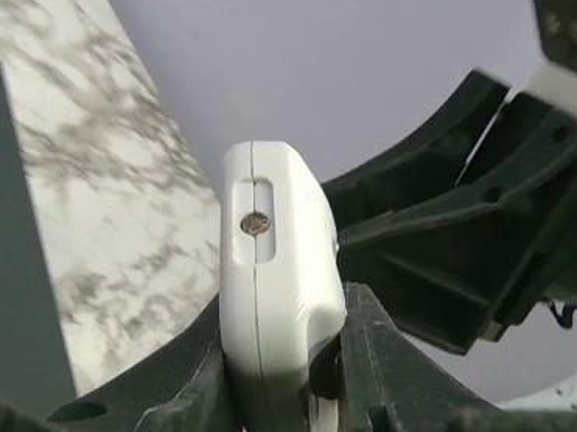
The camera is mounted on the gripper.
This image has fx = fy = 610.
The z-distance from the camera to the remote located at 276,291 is ninety-nine millimetres.
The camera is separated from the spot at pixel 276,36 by eight hundred ten millimetres.
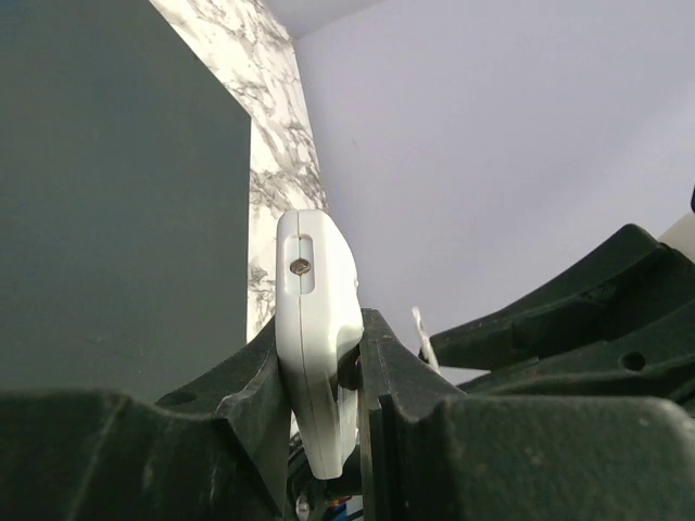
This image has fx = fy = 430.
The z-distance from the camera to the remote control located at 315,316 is ninety-six millimetres.
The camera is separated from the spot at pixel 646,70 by seven hundred millimetres.
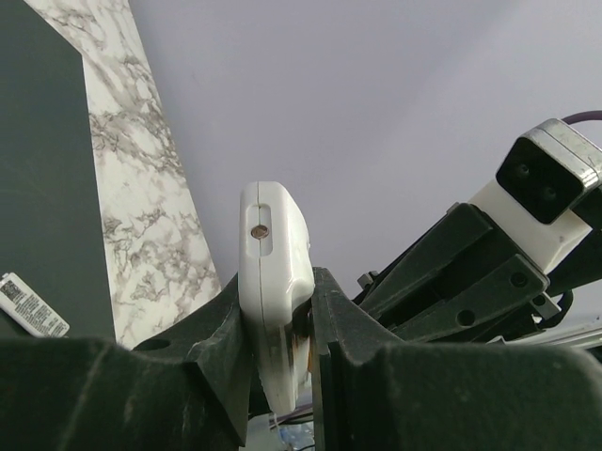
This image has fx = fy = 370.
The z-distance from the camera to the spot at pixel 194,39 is seven hundred fifty-six millimetres.
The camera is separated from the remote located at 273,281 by ninety-six millimetres.
